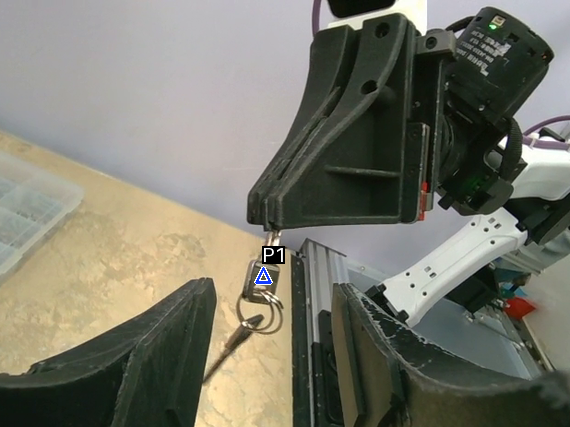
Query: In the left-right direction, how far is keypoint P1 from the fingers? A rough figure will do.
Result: left: 3 mm
